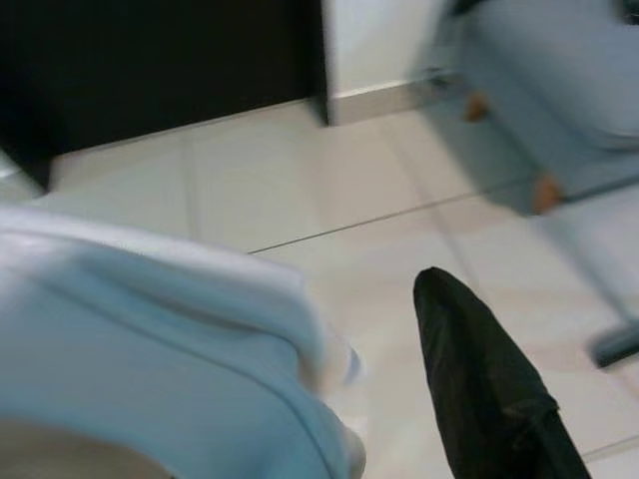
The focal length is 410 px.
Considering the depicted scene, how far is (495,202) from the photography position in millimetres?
921

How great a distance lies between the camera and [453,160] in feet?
3.283

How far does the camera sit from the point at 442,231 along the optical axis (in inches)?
34.92

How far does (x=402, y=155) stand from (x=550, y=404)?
0.978 metres

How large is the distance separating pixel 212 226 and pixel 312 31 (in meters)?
0.488

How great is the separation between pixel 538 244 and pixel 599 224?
0.496 feet

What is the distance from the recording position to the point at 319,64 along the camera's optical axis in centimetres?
93.9

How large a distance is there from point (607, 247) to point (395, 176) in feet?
1.545

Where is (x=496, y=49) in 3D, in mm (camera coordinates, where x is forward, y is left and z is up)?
(791, -350, 359)

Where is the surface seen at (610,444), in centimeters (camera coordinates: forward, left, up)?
(66.9, -48.2, -34.9)

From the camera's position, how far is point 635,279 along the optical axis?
808 millimetres

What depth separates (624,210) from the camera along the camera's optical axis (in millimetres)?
892

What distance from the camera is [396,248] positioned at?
87.3 centimetres

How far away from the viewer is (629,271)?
817 millimetres

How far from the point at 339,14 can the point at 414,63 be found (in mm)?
237

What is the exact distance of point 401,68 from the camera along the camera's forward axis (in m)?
1.008

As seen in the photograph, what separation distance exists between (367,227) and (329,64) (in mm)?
389

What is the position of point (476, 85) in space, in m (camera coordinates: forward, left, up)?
(0.886, -0.348, 0.324)
